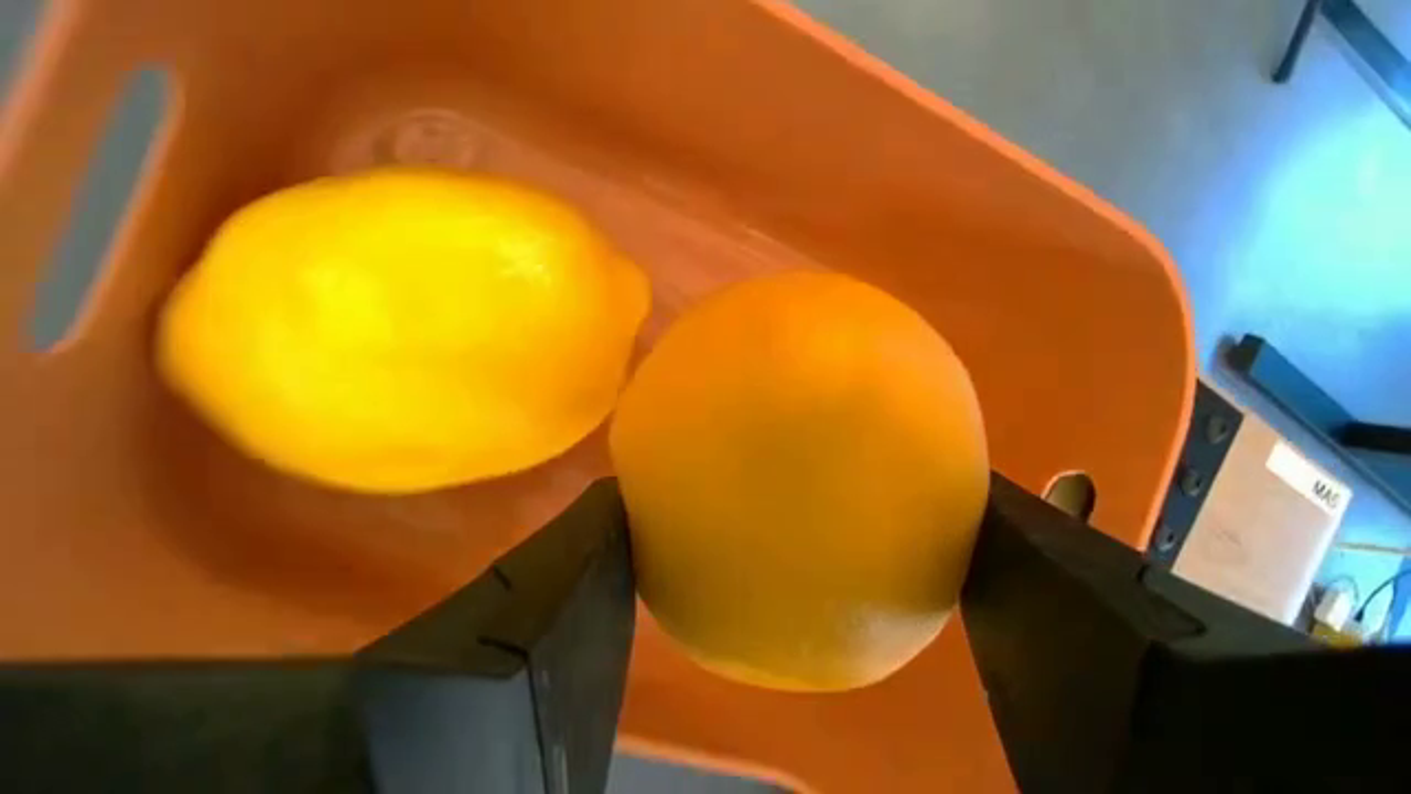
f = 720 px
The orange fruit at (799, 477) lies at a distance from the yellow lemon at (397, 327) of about 8.7 centimeters.
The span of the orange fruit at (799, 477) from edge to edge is 4.6 centimeters.
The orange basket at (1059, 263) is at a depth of 15.5 centimeters.
